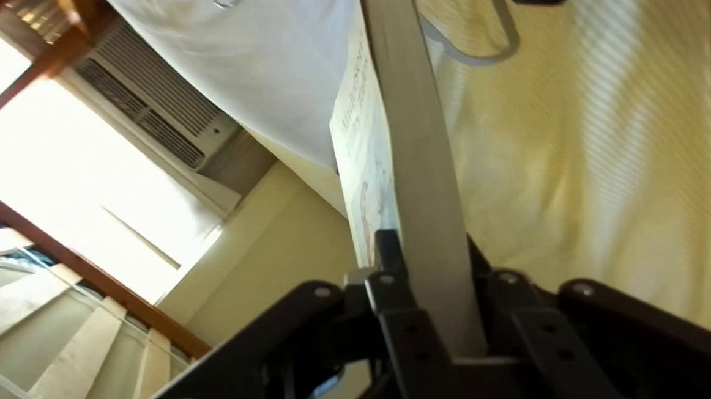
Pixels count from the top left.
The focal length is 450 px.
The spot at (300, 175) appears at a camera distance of 4.8 ft.
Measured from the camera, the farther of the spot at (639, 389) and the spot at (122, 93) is the spot at (122, 93).
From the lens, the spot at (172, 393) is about 0.3 ft away.
